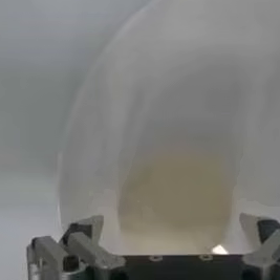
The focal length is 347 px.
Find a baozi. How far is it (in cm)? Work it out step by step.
Position in the image: (175, 190)
Opposite edges: (120, 201), (232, 201)
Span in pixels = 232 - 120 = 112 px
Real span ≈ 8.1 cm
Distance = focal length × real span / span in pixels = 347 × 8.1 / 112 = 25.1 cm
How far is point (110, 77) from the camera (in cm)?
23.4
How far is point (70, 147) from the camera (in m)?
0.24
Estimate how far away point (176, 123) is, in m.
0.25
